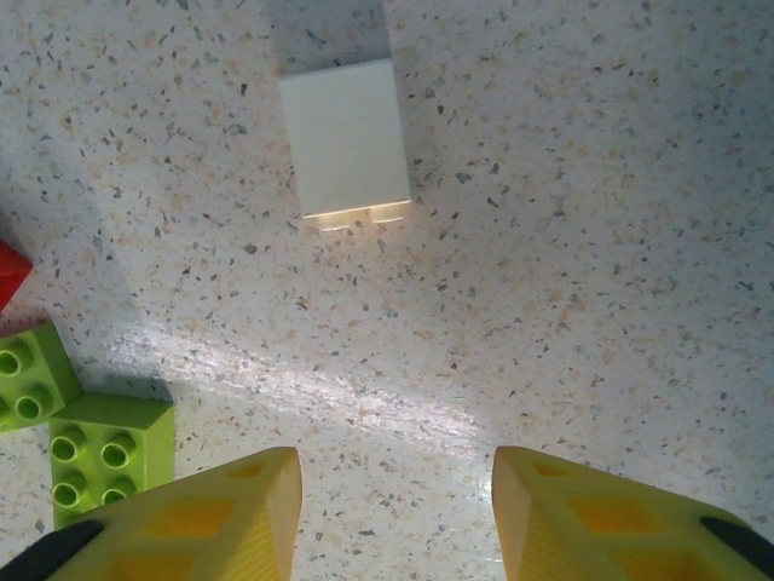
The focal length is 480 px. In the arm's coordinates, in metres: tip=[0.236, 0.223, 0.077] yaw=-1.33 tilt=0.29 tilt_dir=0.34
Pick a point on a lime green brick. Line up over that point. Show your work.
Lime green brick: pixel (111, 447)
Spot straight below the gripper: (400, 364)
Gap right in the image: about -0.091 m
Gap up in the image: about -0.021 m
Image right, in the arm's axes = (cos(yaw), sin(yaw)) = (cos(-1.33), sin(-1.33)) = (0.238, -0.971)
Image up, in the arm's axes = (-sin(yaw), cos(yaw)) = (0.971, 0.238)
Move = gap right * image right + gap up * image up = -0.091 * (0.238, -0.971) + (-0.021) * (0.971, 0.238) = (-0.042, 0.083) m
Target = tip + move = (0.236, 0.223) + (-0.042, 0.083) = (0.194, 0.306) m
Length of the move = sqrt((-0.042)^2 + 0.083^2) = 0.093 m
Lined up already (within 0.02 m)? 0.093 >= 0.02, so no
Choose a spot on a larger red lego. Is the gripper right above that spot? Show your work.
Larger red lego: pixel (15, 266)
Spot straight below the gripper: (400, 364)
Gap right in the image: about -0.123 m
Gap up in the image: about 0.034 m
Image right, in the arm's axes = (cos(yaw), sin(yaw)) = (cos(-1.33), sin(-1.33)) = (0.238, -0.971)
Image up, in the arm's axes = (-sin(yaw), cos(yaw)) = (0.971, 0.238)
Move = gap right * image right + gap up * image up = -0.123 * (0.238, -0.971) + 0.034 * (0.971, 0.238) = (0.004, 0.128) m
Target = tip + move = (0.236, 0.223) + (0.004, 0.128) = (0.240, 0.351) m
Length of the move = sqrt(0.004^2 + 0.128^2) = 0.128 m
Lined up (within 0.02 m)? 0.128 >= 0.02, so no
